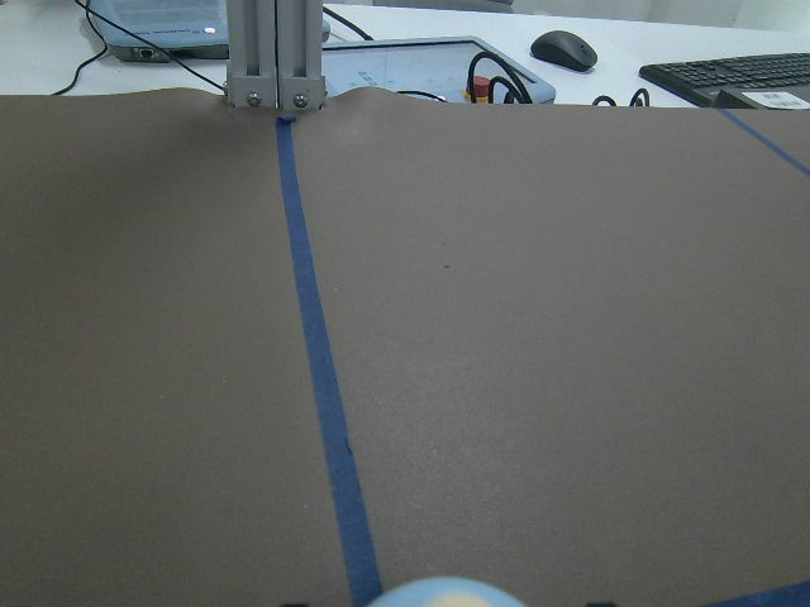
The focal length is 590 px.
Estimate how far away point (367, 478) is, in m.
0.21
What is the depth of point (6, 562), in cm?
17.5
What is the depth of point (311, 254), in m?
0.31
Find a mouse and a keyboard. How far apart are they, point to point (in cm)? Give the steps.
Mouse: pixel (558, 47), depth: about 87.9 cm
Keyboard: pixel (696, 81), depth: about 85.5 cm
Offset across the image: about 20.4 cm
Depth offset = 87.9 - 85.5 = 2.4 cm
Total distance = sqrt(offset across the image^2 + depth offset^2) = sqrt(20.4^2 + 2.4^2) = 20.5 cm
